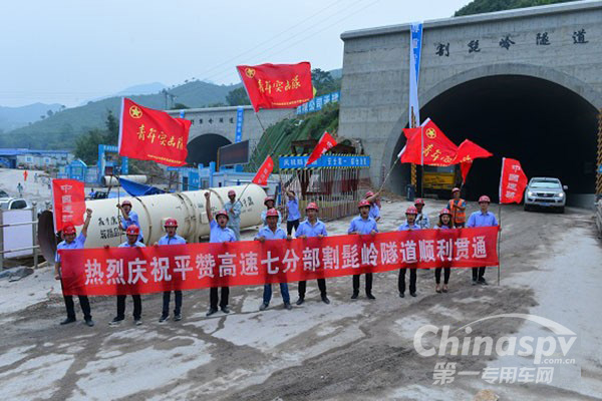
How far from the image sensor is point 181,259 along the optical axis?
8.02 metres

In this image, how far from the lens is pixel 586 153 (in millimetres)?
35219

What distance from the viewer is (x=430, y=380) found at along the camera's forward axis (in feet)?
18.6

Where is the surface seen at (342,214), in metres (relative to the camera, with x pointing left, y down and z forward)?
(-1.92, 0.62, 20.66)

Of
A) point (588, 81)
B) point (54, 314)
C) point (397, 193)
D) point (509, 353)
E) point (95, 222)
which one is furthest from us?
point (397, 193)

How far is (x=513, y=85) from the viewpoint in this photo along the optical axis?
2748 cm

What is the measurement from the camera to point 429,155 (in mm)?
12180

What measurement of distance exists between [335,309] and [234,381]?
315 cm

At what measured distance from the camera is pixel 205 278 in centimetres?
814

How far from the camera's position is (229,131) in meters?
60.6

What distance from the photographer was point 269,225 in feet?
27.7

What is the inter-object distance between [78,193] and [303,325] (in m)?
6.09

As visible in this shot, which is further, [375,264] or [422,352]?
[375,264]

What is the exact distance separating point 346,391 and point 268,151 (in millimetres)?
43226

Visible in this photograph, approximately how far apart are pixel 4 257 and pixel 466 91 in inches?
1019

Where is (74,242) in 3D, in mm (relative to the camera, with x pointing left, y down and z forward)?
(3986, 734, 7887)

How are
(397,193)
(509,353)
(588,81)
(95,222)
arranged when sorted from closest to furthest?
(509,353), (95,222), (588,81), (397,193)

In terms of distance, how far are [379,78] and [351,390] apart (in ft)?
83.2

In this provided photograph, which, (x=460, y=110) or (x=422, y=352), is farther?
(x=460, y=110)

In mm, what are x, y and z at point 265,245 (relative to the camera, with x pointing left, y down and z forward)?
(664, 833, 8352)

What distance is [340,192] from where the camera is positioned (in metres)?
20.4

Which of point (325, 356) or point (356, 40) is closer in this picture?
point (325, 356)

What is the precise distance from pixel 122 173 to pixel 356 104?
117 ft
